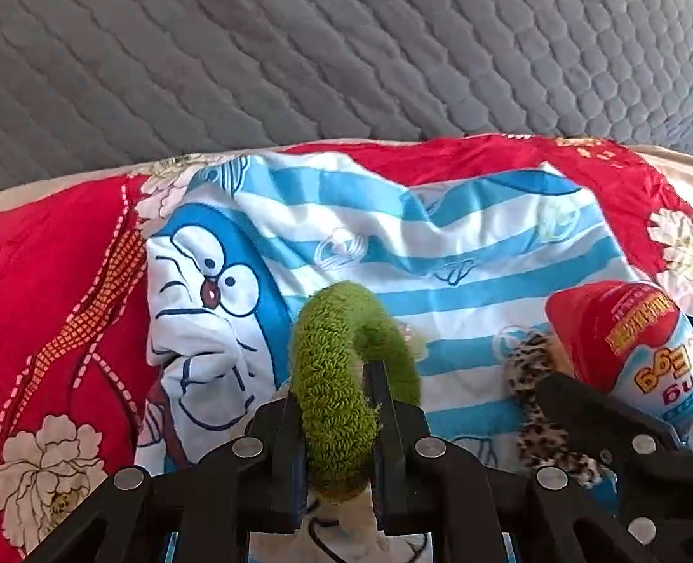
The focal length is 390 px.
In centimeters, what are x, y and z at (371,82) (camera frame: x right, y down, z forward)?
(3.1, -23.8, 42.7)

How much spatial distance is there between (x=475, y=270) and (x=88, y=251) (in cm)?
30.2

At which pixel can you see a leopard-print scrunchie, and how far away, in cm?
[531,361], 19.8 cm

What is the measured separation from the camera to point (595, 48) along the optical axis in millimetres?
439

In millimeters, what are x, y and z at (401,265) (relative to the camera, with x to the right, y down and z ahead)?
(36, -10, 254)

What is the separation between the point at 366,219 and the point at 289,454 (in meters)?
0.178

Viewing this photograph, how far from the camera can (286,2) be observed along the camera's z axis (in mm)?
349

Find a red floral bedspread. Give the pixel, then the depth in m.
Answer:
(51, 311), 0.227 m

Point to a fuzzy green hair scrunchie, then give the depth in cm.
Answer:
[350,375], 9.3 cm

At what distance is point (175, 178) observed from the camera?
34.6 centimetres

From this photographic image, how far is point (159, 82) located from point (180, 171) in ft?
0.426

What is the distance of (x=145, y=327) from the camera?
9.03 inches

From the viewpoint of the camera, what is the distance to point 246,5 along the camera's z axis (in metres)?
0.341

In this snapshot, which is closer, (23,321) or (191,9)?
(23,321)

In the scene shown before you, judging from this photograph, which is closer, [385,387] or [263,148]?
[385,387]

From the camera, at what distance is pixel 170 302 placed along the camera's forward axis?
7.28 inches

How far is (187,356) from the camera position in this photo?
6.88 inches

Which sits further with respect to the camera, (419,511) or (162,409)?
(162,409)

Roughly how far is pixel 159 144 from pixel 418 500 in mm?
469

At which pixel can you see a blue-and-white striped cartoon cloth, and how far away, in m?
(413, 241), 0.246 m

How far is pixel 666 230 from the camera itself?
30.4 centimetres
